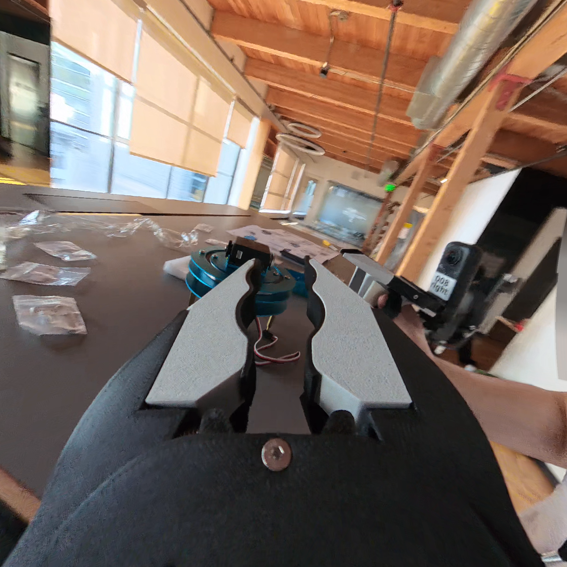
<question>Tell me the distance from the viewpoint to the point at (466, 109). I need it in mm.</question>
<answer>2945 mm</answer>
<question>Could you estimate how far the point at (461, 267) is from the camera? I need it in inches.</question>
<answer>12.6 in</answer>
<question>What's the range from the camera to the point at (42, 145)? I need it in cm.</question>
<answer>236.9 cm</answer>
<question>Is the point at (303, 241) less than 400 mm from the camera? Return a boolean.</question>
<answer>false</answer>
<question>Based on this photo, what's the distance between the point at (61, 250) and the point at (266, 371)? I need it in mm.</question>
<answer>310 mm</answer>
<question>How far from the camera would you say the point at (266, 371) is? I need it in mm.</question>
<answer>246 mm</answer>
